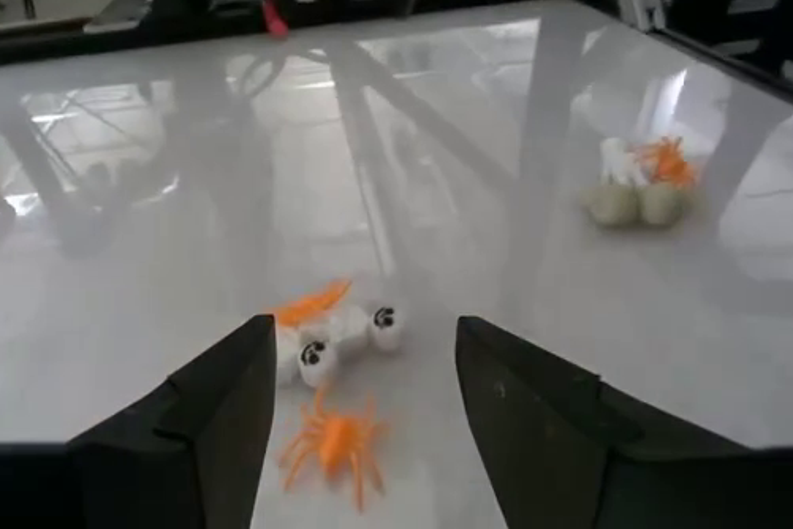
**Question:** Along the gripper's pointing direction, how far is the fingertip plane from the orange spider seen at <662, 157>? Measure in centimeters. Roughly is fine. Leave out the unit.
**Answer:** 12

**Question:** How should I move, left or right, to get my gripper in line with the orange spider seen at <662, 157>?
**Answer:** right

